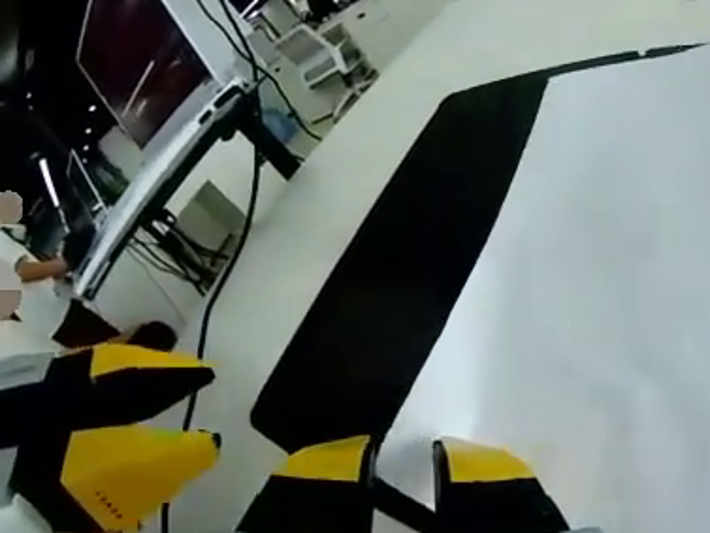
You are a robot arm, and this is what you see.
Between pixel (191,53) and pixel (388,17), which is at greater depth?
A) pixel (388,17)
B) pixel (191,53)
A) pixel (388,17)

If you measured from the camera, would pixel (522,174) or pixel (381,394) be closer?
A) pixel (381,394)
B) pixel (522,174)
A) pixel (381,394)

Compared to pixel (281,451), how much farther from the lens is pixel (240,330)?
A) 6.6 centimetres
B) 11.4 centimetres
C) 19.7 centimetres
B) 11.4 centimetres

